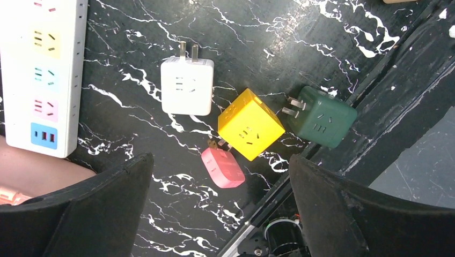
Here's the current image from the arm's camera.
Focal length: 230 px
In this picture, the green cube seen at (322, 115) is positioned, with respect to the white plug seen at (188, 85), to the right.
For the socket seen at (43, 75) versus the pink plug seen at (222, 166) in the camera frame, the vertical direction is up.
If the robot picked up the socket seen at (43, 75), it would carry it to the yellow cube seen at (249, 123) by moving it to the right in the frame.
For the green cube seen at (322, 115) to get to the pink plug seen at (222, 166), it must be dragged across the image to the left.
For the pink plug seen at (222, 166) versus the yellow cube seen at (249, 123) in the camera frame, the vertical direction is down.
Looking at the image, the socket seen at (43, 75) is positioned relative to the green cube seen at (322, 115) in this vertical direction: up.
